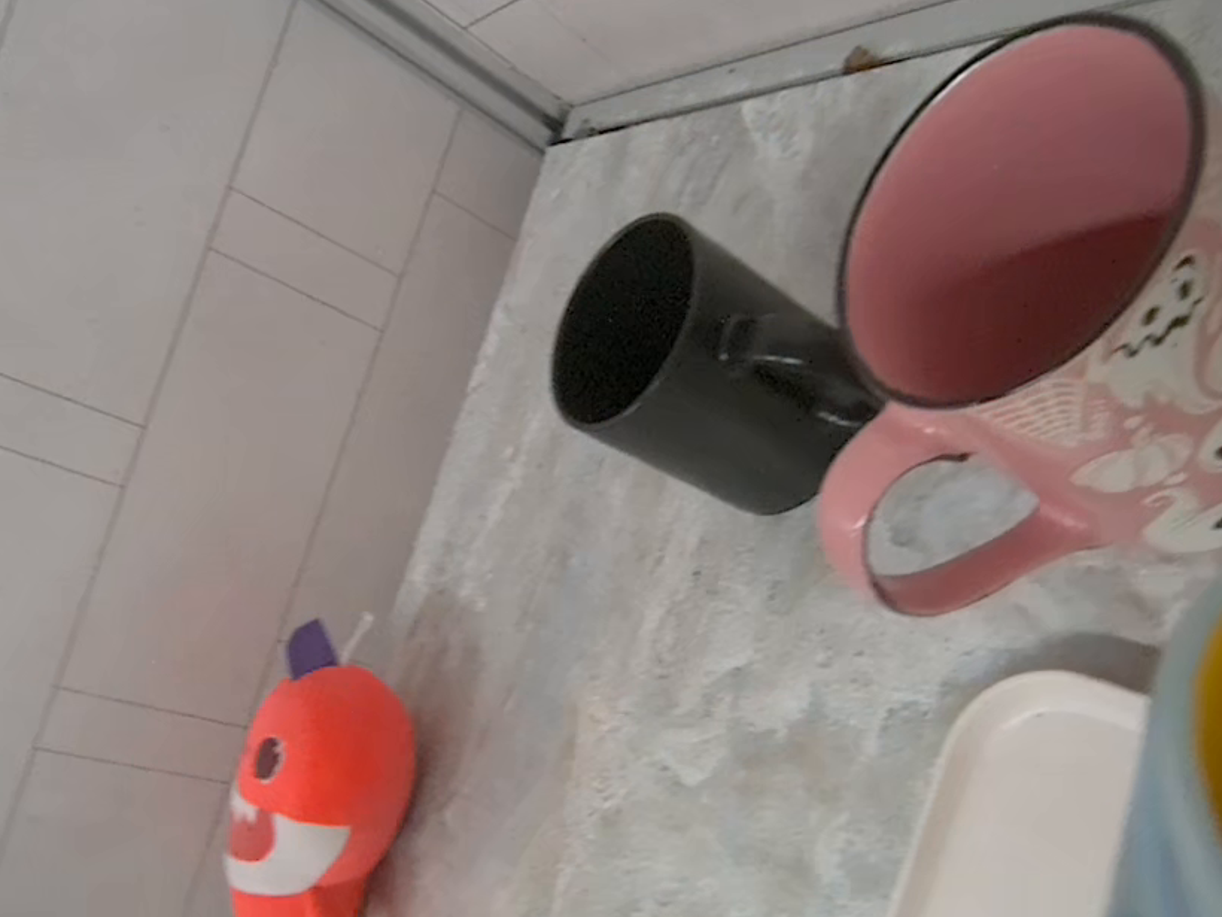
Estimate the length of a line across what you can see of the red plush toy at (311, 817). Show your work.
Actual size ≈ 8.6 cm
Opposite edges: (233, 785), (386, 848)
Size in pixels = √((386 − 233)² + (848 − 785)²) = 165 px
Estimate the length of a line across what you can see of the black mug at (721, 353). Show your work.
Actual size ≈ 7.6 cm
Opposite edges: (646, 461), (771, 283)
Size in pixels = √((771 − 646)² + (461 − 283)²) = 218 px
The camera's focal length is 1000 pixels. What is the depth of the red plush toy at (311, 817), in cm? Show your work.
Depth = focal length × actual size / size in pixels = 1000 × 8.6 / 165 = 52.1 cm
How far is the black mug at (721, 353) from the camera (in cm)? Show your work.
Depth = focal length × actual size / size in pixels = 1000 × 7.6 / 218 = 34.9 cm
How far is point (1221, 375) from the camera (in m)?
0.215
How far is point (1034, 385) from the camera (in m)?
0.207
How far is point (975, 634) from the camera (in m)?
0.338
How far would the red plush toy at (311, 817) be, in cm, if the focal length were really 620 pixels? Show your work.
Depth = focal length × actual size / size in pixels = 620 × 8.6 / 165 = 32.3 cm
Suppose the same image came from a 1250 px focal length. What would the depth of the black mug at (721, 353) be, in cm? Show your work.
Depth = focal length × actual size / size in pixels = 1250 × 7.6 / 218 = 43.6 cm
